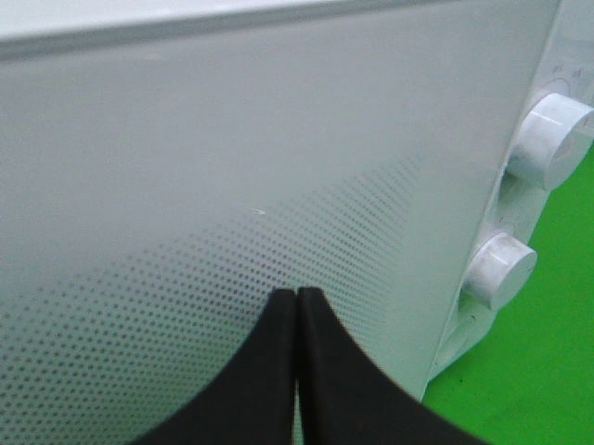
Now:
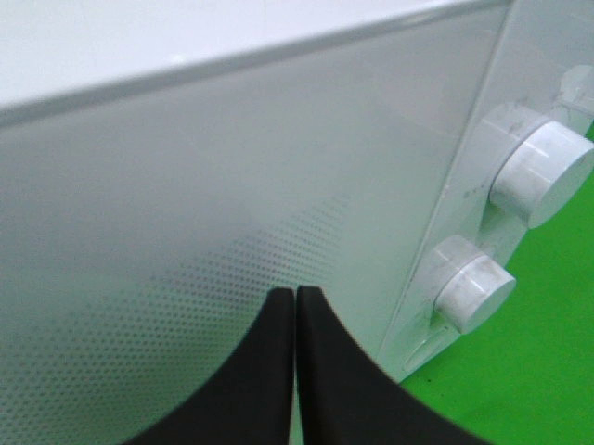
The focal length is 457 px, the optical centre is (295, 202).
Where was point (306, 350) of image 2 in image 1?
on the gripper
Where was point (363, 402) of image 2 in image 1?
on the gripper
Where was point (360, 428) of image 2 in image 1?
on the gripper
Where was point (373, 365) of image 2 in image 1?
on the gripper
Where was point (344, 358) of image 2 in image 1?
on the gripper
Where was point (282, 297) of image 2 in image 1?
on the gripper
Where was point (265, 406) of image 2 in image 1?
on the gripper
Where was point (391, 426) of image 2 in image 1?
on the gripper
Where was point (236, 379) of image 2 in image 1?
on the gripper
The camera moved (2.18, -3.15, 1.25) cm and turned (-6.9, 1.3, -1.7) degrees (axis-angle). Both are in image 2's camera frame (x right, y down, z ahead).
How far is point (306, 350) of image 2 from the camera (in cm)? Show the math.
Same point in image 1: it moves with the camera, so can't triangulate
Estimated depth ≈ 9.2 cm
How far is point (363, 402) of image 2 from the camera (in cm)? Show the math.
Same point in image 1: it moves with the camera, so can't triangulate
Estimated depth ≈ 6.9 cm
